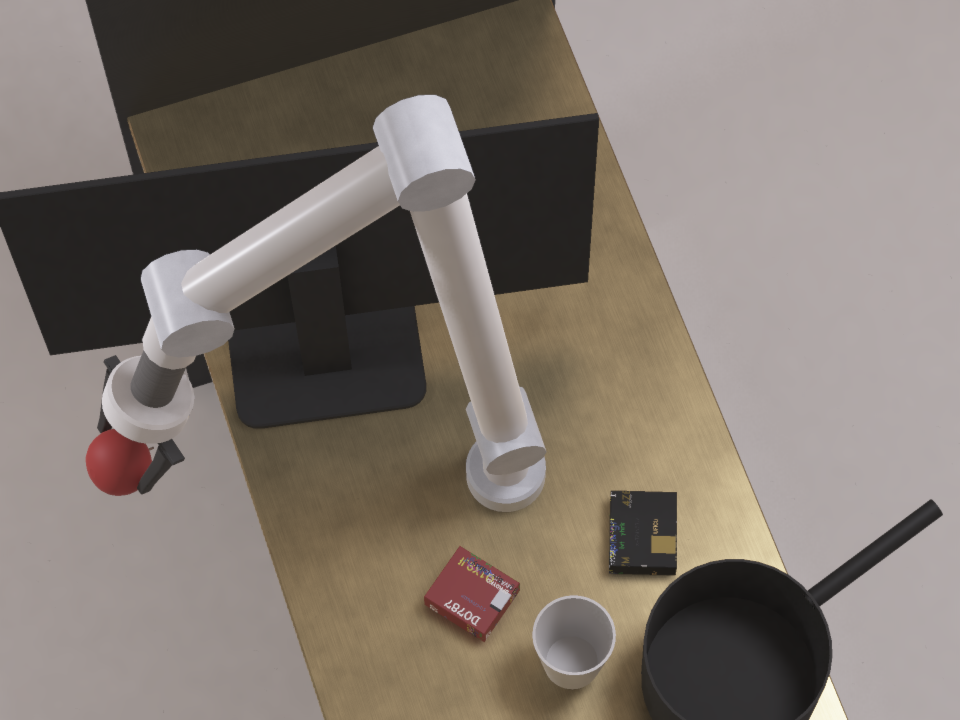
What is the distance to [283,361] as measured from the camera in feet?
9.953

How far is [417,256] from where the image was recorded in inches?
112.07

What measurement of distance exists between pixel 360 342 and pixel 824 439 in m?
1.072

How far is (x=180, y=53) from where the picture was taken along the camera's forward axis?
10.136 ft

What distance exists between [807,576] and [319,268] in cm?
127.2

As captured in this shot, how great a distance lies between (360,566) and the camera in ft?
9.652

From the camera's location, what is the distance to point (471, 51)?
126.40 inches

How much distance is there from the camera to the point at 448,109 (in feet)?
7.332

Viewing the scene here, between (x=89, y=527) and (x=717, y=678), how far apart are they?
127.1cm

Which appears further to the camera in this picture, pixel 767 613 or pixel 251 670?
pixel 251 670

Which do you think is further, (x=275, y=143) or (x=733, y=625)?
(x=275, y=143)

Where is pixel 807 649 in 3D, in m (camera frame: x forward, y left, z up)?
(2.894, -0.361, -0.319)

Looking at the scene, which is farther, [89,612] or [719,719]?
[89,612]

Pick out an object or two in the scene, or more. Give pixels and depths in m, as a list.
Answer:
- box [472,593]: 2.898 m

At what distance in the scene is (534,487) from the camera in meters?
2.942

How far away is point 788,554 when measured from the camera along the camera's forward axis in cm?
381.2

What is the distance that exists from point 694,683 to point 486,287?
62.8 cm

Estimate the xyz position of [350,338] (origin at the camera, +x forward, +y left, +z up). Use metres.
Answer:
(3.045, 0.150, 0.025)
